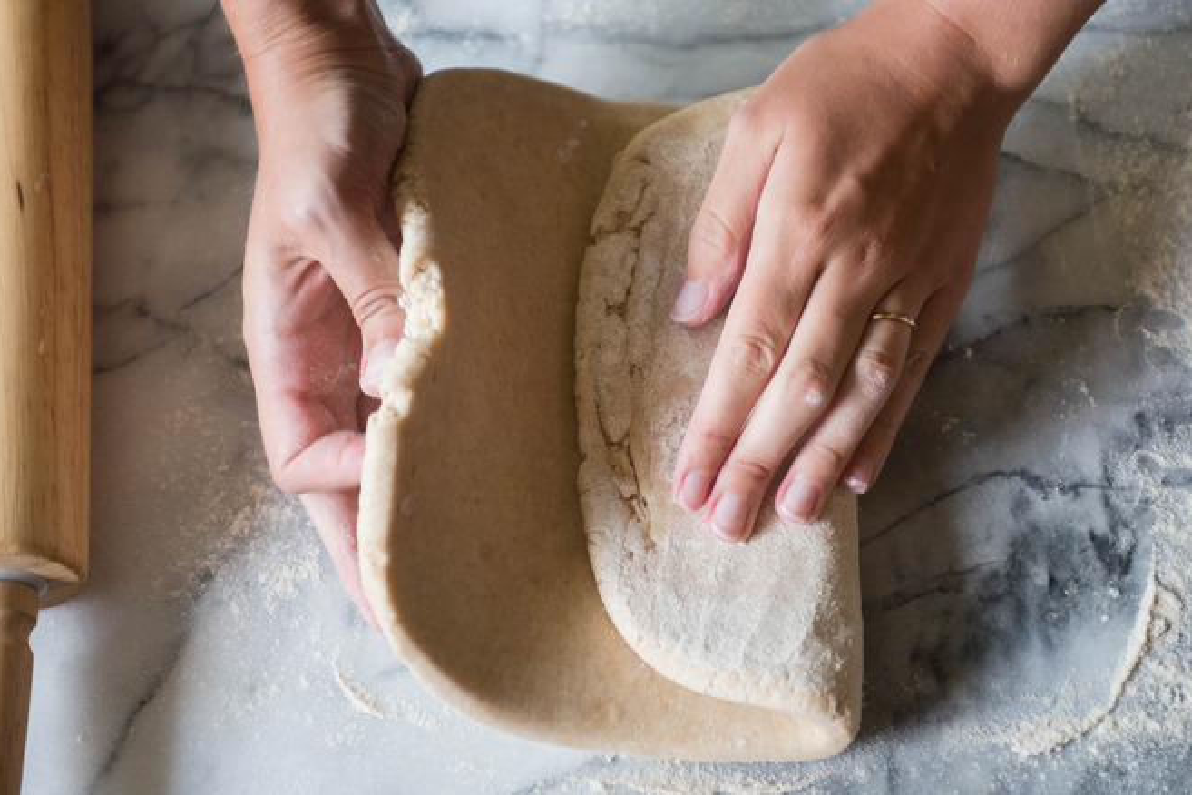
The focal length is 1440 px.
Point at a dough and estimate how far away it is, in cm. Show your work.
Pixel: (523, 463)
Opposite edges: (420, 88), (686, 757)
Size in the image = √((686 − 420)² + (757 − 88)²) = 720 px
Real size ≈ 21.5 cm
Distance from the camera = focal length × real size / size in the image = 1440 × 21.5 / 720 = 43.0 cm
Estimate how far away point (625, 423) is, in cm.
44.7
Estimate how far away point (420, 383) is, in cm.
39.7
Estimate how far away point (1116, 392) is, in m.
0.496
